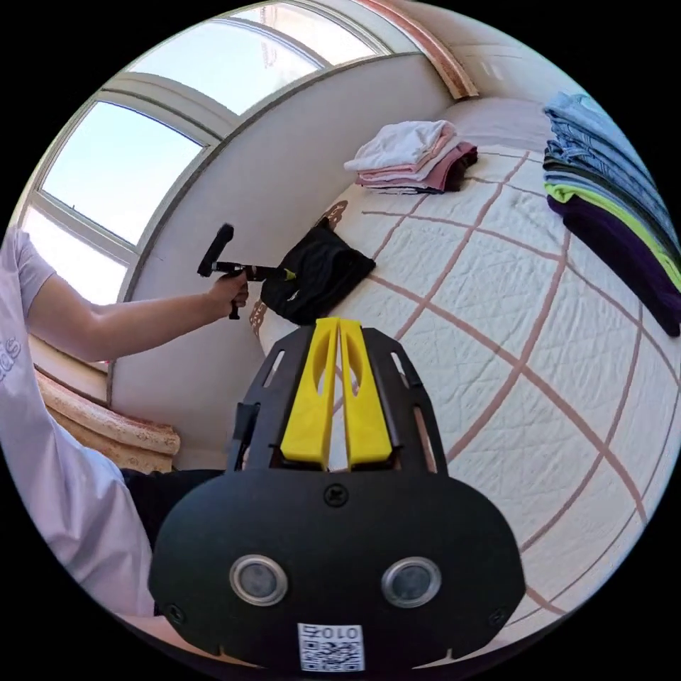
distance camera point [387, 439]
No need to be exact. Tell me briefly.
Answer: That's 0.06 m.
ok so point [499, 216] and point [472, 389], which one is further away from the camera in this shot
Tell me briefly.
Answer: Point [499, 216] is deeper.
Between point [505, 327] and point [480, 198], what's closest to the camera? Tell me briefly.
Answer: Looks like point [505, 327].
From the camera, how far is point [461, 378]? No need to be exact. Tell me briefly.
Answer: 0.27 m, roughly.
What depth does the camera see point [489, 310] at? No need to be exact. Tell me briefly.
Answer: 0.27 m from the camera.
